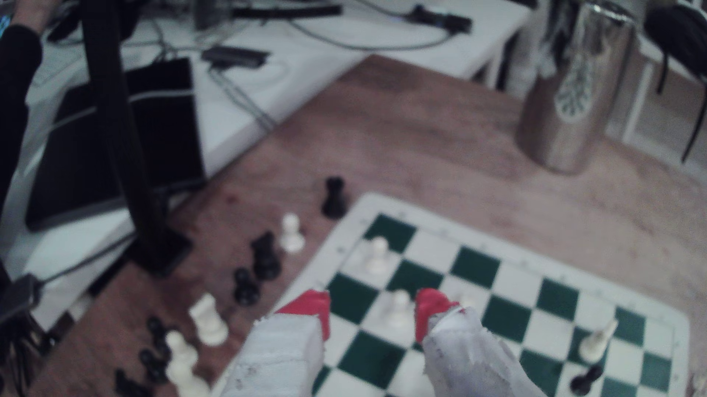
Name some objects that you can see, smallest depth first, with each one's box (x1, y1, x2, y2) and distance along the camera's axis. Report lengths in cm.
black chess piece: [139, 349, 168, 384]; 23.9 cm
white chess piece: [189, 293, 229, 347]; 25.7 cm
white chess piece: [579, 319, 618, 364]; 26.2 cm
white chess piece: [387, 289, 412, 327]; 27.9 cm
black chess piece: [234, 268, 260, 306]; 28.1 cm
black chess piece: [251, 231, 281, 280]; 29.3 cm
green white chessboard: [276, 193, 689, 397]; 29.8 cm
white chess piece: [365, 236, 388, 274]; 30.7 cm
white chess piece: [279, 213, 305, 254]; 31.6 cm
black chess piece: [322, 176, 347, 219]; 33.4 cm

